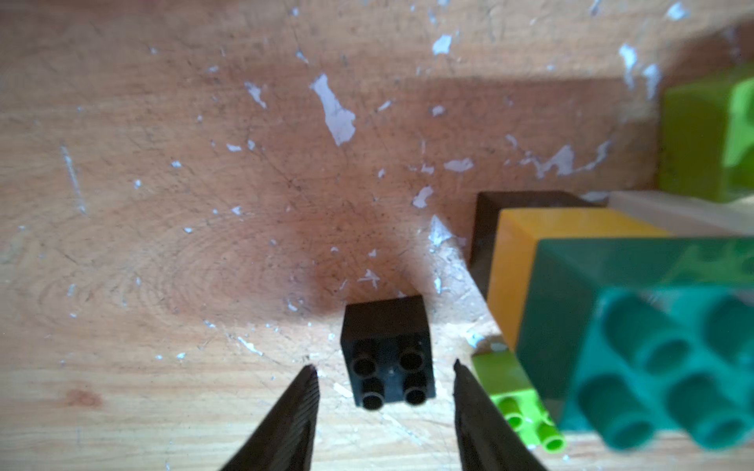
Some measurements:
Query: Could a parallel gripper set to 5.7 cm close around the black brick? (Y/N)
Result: Y.
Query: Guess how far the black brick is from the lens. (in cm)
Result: Approximately 9.2 cm.
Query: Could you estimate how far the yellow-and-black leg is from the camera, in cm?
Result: I'd say 6.3 cm.
